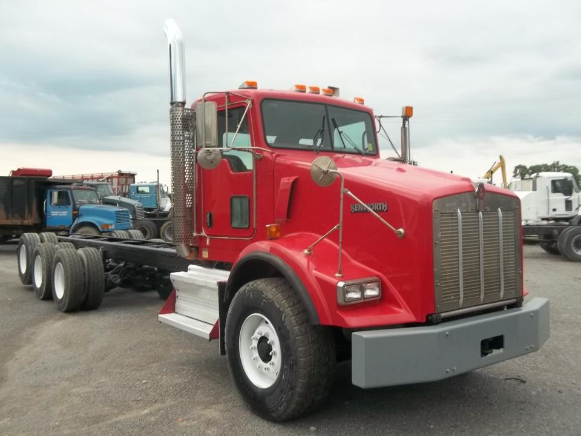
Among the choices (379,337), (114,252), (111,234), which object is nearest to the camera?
(379,337)

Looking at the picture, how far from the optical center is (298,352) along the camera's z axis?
356cm

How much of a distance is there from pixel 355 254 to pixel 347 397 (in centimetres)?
131

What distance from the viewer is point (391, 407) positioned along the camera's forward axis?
4.12 metres

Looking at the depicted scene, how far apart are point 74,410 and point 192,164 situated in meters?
2.53

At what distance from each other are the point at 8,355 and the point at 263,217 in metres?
3.37

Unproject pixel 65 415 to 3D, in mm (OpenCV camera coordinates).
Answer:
(-1743, 1527, 4055)

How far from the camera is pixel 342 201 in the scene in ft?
11.8

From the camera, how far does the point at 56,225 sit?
17078mm

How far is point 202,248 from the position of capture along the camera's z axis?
5484mm

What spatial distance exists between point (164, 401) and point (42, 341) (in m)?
2.74

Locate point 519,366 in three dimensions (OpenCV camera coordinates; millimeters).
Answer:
(2233, 1442, 5098)

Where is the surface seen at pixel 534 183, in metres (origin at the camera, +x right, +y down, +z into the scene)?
(8.54, -1.22, 18.28)

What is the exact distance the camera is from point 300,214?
4320 mm

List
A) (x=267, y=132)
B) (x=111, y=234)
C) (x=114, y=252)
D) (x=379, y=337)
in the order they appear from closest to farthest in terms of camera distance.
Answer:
(x=379, y=337) → (x=267, y=132) → (x=114, y=252) → (x=111, y=234)

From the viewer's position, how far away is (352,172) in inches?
159

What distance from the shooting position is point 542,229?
48.9ft

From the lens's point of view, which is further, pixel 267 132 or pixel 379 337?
pixel 267 132

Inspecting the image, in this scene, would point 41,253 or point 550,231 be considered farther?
point 550,231

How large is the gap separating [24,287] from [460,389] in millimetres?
8906

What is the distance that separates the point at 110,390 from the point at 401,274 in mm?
2796

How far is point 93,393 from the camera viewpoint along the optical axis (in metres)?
4.52
